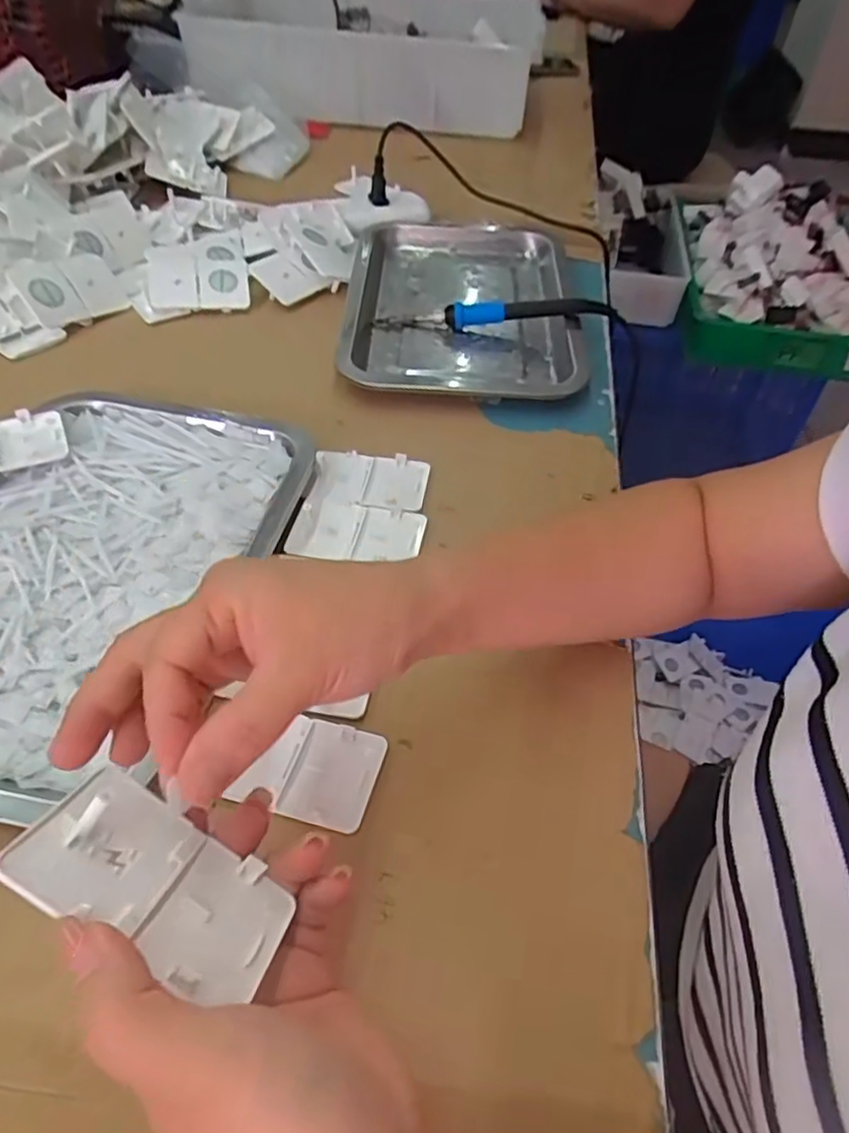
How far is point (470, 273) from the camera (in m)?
0.594
